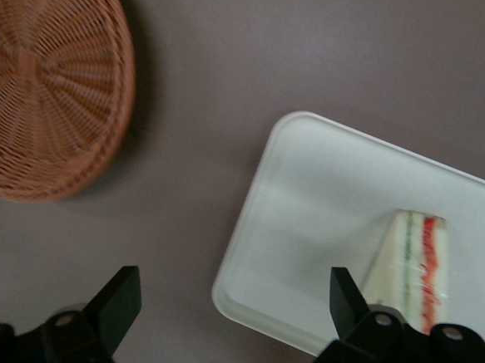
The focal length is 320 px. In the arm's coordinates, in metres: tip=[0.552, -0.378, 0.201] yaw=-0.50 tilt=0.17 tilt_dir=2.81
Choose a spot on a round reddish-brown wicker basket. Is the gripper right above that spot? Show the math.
Round reddish-brown wicker basket: pixel (64, 55)
Where the gripper would land: (280, 180)
Error right in the picture ≈ -0.233 m
Error up in the picture ≈ 0.138 m
Picture right, in the arm's axes = (cos(yaw), sin(yaw)) = (cos(-0.50), sin(-0.50)) = (0.878, -0.479)
Picture up, in the arm's axes = (-sin(yaw), cos(yaw)) = (0.479, 0.878)
Move = error right × picture right + error up × picture up = -0.233 × (0.878, -0.479) + 0.138 × (0.479, 0.878) = (-0.138, 0.233) m
Target = tip + move = (0.552, -0.378) + (-0.138, 0.233) = (0.414, -0.145) m
Length of the move = √((-0.138)² + 0.233²) = 0.271 m
Lined up (within 0.02 m)? 0.271 ≥ 0.02, so no
